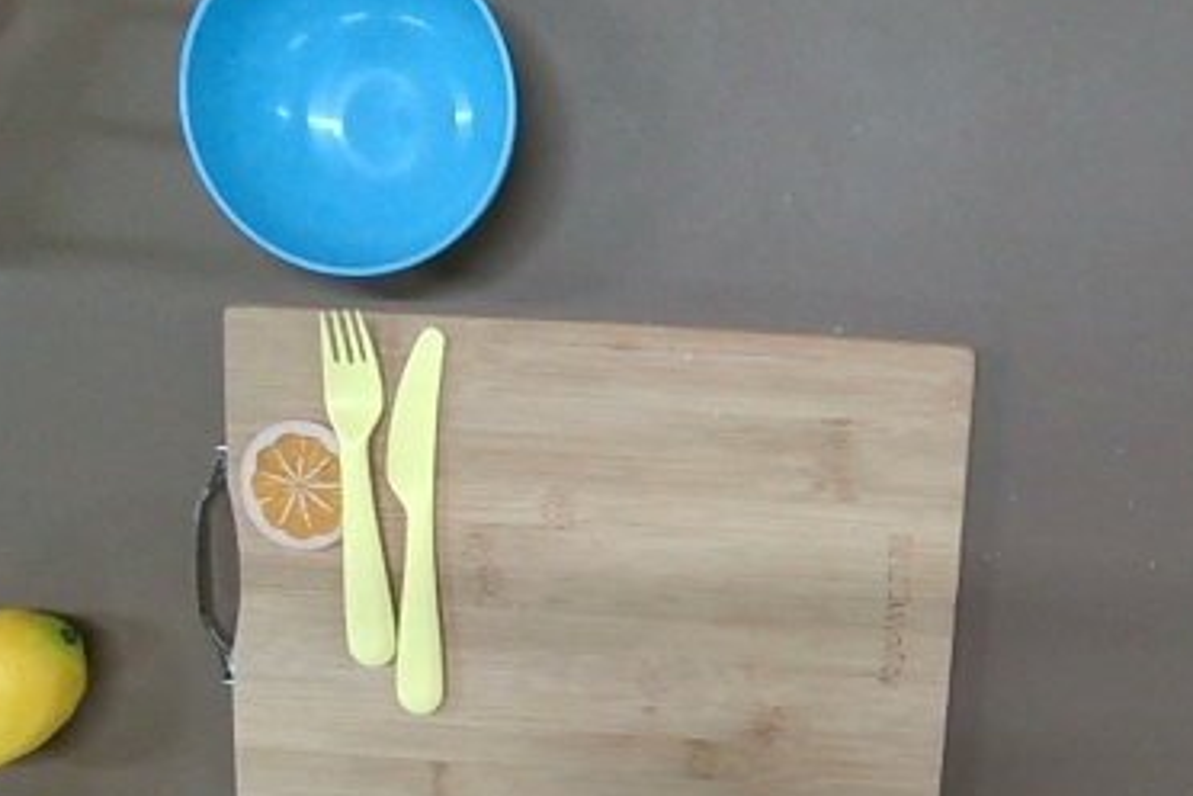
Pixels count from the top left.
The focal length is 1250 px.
> Is the orange at (296, 460) too wide for the jaws at an opening of 9.5 cm?
no
> With the orange at (296, 460) as the goal, is the required motion of the bamboo cutting board at (700, 527) to the left or to the right in the image?
left
